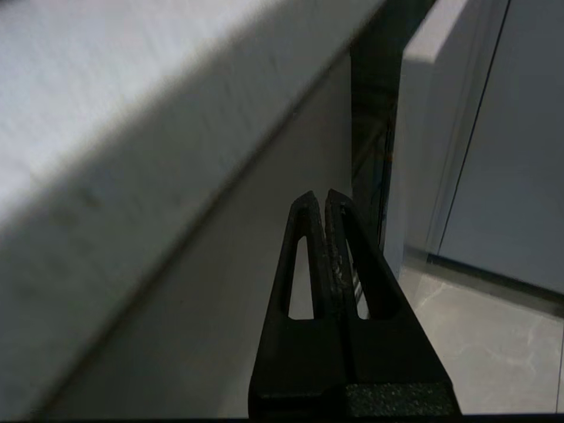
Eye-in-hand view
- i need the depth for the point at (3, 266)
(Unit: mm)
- 80 millimeters
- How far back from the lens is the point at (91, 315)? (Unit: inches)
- 4.0 inches
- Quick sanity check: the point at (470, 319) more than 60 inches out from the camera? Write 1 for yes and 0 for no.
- 0
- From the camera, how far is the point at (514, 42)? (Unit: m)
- 0.517 meters
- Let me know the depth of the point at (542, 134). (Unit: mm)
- 591 millimeters
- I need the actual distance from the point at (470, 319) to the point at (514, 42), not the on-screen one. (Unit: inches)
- 25.6 inches
